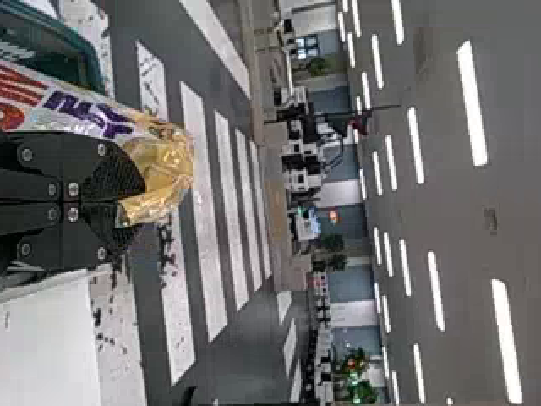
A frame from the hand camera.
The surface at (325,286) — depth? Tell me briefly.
Somewhere near 14.36 m.
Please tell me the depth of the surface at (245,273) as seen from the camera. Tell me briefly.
About 4.56 m.
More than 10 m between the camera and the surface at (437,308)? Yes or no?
no
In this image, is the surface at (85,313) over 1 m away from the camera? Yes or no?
no
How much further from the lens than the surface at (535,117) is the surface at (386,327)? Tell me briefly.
9.09 m.
